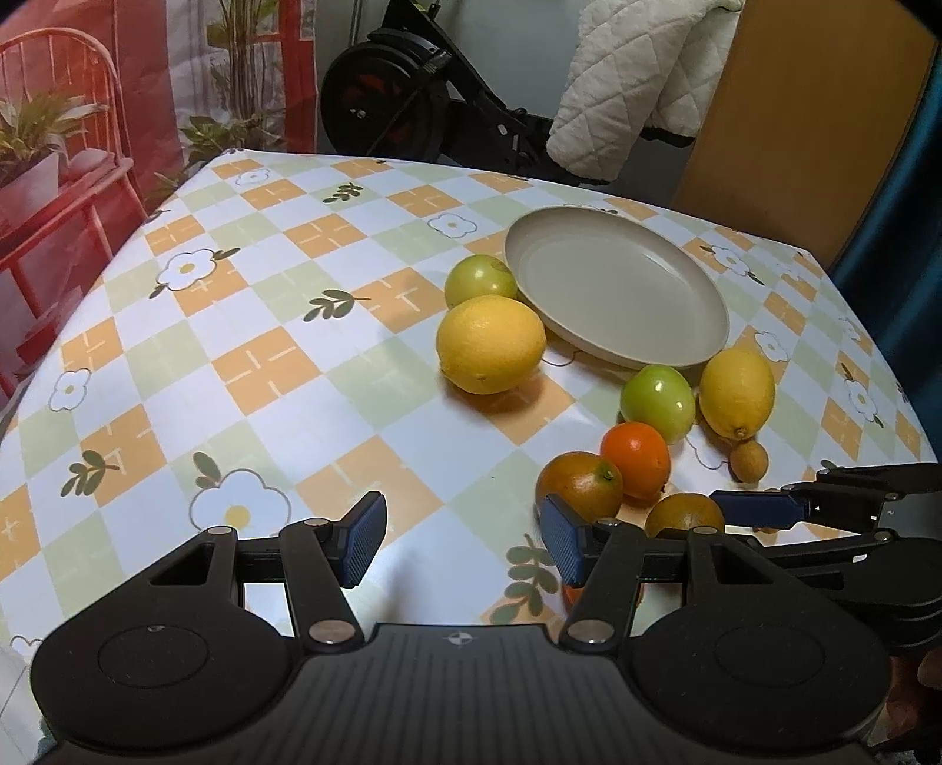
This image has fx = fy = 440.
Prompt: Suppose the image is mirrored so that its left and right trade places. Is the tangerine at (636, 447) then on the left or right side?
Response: left

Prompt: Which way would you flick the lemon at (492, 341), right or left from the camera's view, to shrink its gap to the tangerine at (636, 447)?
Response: right

